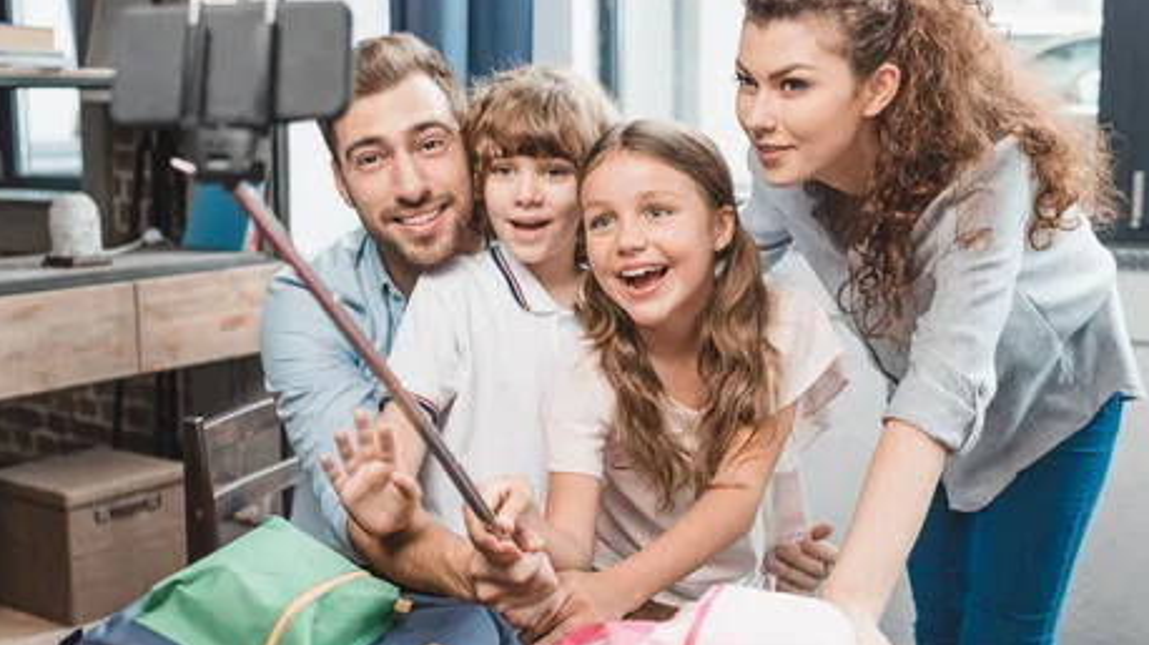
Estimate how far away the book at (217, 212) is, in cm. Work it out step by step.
Edges: (183, 231), (253, 231)
True size ≈ 15.3 cm
Size in pixels = 253 - 183 = 70 px
Focal length ≈ 1460 px
Distance from the camera = focal length × true size / size in pixels = 1460 × 15.3 / 70 = 319.1 cm
